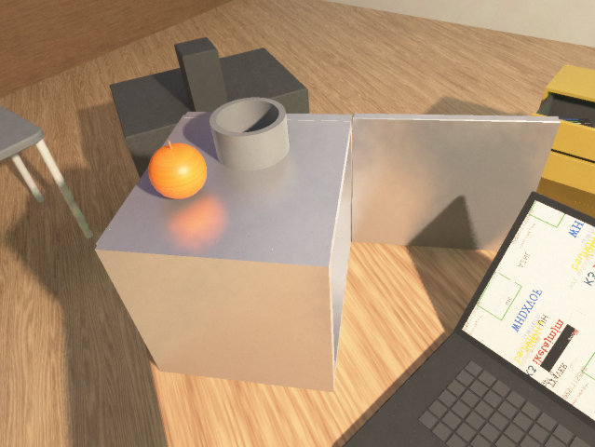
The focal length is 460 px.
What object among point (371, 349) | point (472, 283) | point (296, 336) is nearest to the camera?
point (296, 336)

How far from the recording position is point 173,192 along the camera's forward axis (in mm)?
487

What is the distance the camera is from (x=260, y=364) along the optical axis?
1.865 feet

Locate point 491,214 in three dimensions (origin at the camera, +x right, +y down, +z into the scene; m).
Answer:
(0.294, -0.013, 0.691)

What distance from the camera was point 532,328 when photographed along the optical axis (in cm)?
56.0

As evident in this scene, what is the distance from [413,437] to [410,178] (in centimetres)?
34.6

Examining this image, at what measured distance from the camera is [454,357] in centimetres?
59.7

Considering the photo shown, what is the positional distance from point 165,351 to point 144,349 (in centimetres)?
86.0

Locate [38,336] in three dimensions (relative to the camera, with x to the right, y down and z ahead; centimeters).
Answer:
(-81.2, 35.5, 143.2)

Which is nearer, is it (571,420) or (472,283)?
(571,420)

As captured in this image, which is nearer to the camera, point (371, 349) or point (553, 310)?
point (553, 310)

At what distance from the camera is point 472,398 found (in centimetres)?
55.4

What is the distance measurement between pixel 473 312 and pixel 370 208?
0.218 m

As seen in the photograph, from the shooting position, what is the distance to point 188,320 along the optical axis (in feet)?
1.729

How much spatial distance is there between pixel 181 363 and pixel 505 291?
43.0cm

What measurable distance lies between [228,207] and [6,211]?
182.1 centimetres

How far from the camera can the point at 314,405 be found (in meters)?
0.575

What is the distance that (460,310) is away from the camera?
2.177 ft

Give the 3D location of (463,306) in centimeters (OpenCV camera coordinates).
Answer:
(24.3, 12.2, 66.8)

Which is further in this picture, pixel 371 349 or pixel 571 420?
pixel 371 349

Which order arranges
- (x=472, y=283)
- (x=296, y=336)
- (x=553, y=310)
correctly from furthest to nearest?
(x=472, y=283)
(x=553, y=310)
(x=296, y=336)

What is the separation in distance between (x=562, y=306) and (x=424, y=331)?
17.9 centimetres

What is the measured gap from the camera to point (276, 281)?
451 millimetres
